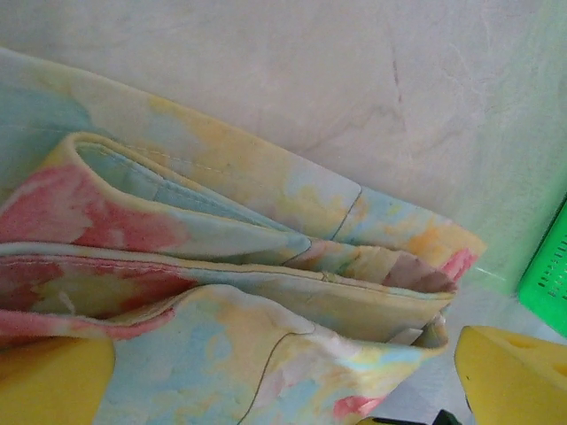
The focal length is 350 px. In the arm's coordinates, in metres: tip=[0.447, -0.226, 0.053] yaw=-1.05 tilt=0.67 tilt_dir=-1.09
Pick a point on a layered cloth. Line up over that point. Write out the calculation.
Layered cloth: at (267, 266)
Spot straight below the gripper: (247, 312)
Gap right in the picture ≈ 0.010 m
Gap up in the picture ≈ 0.011 m
Picture right, in the arm's axes = (cos(yaw), sin(yaw)) = (cos(-1.05), sin(-1.05)) = (0.498, -0.867)
Picture up, in the arm's axes = (-sin(yaw), cos(yaw)) = (0.867, 0.498)
Move = gap right × picture right + gap up × picture up = 0.010 × (0.498, -0.867) + 0.011 × (0.867, 0.498) = (0.015, -0.003) m
Target = tip + move = (0.447, -0.226) + (0.015, -0.003) = (0.462, -0.229) m
Length of the move = √(0.015² + (-0.003)²) = 0.015 m
Lined up already (within 0.02 m)? 0.015 < 0.02, so yes
